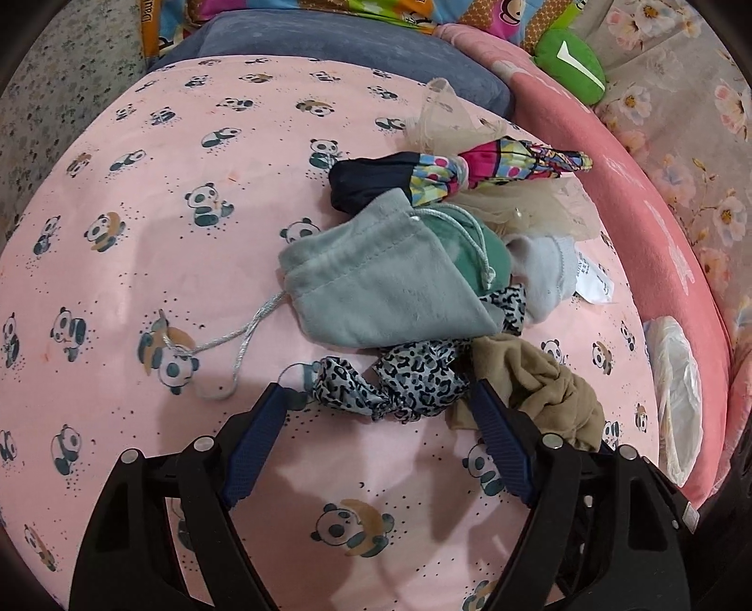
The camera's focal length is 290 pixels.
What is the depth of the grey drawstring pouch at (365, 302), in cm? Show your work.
Actual size ≈ 7.2 cm
Opposite edges: (306, 334), (449, 258)
Size in pixels = √((449 - 306)² + (334 - 258)²) = 162 px
Distance = focal length × actual size / size in pixels = 290 × 7.2 / 162 = 12.9 cm
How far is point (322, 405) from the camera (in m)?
0.121
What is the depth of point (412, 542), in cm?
10.3
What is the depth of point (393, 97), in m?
0.256
